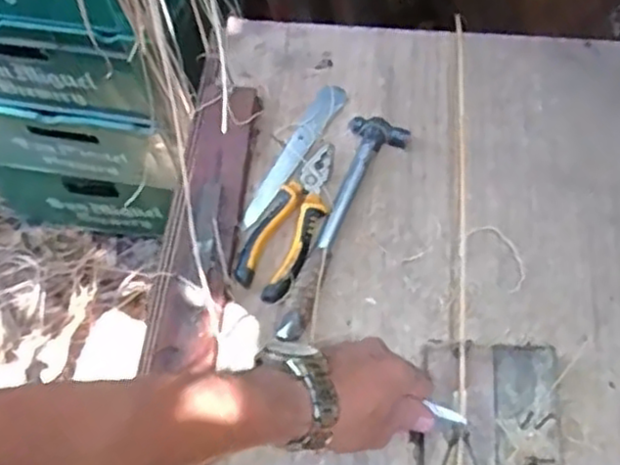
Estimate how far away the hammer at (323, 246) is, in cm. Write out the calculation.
Edge pixels: (384, 120), (275, 339)
Actual size parallel to the image plane ≈ 22.5 cm
Apparent size = sqrt((384 - 275)^2 + (339 - 120)^2) = 245 px
Focal length ≈ 700 px
Depth = focal length * actual size / apparent size = 700 * 22.5 / 245 = 64.3 cm
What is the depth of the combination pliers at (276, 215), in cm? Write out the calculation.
Edge pixels: (333, 148), (260, 296)
Actual size parallel to the image plane ≈ 15.1 cm
Apparent size = sqrt((333 - 260)^2 + (296 - 148)^2) = 165 px
Depth = focal length * actual size / apparent size = 700 * 15.1 / 165 = 64.1 cm
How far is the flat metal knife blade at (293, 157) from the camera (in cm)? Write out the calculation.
Edge pixels: (343, 89), (241, 226)
Actual size parallel to the image plane ≈ 16.8 cm
Apparent size = sqrt((343 - 241)^2 + (226 - 89)^2) = 171 px
Depth = focal length * actual size / apparent size = 700 * 16.8 / 171 = 68.8 cm
